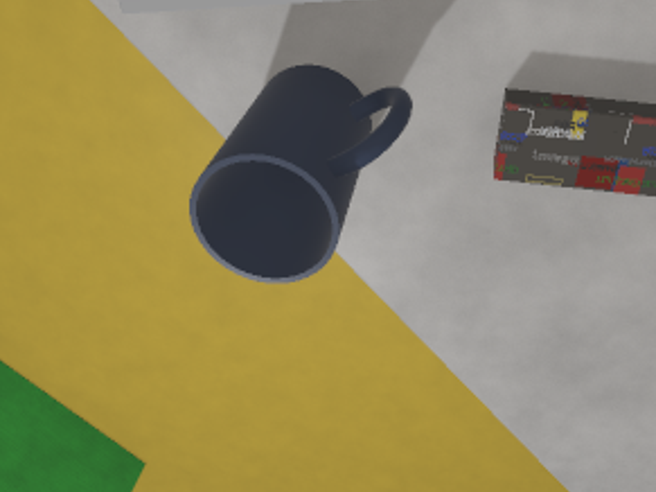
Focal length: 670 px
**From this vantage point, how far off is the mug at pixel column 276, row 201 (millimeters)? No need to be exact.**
367 millimeters

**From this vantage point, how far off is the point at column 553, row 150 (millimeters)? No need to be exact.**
344 millimeters

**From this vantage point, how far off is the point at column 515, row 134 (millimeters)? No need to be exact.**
344 millimeters

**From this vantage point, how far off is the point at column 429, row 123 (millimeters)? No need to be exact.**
374 millimeters

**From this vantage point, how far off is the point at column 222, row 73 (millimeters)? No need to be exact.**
382 millimeters

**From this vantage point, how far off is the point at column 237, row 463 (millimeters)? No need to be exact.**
1646 millimeters

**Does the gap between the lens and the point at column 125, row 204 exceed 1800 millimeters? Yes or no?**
no

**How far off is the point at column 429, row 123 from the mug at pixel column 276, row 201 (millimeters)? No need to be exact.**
96 millimeters

